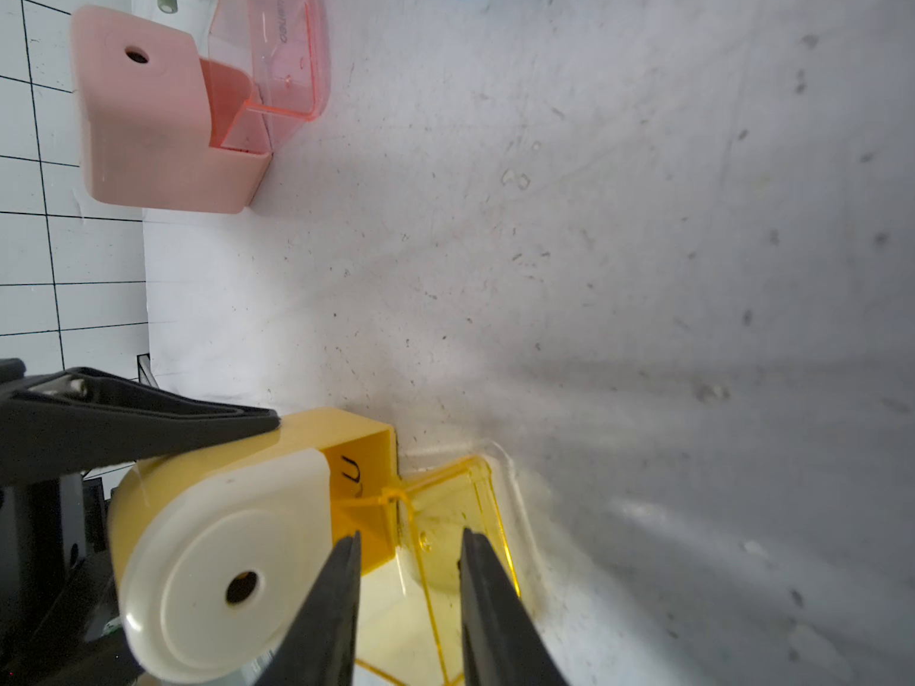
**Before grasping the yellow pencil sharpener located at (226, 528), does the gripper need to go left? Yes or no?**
Yes.

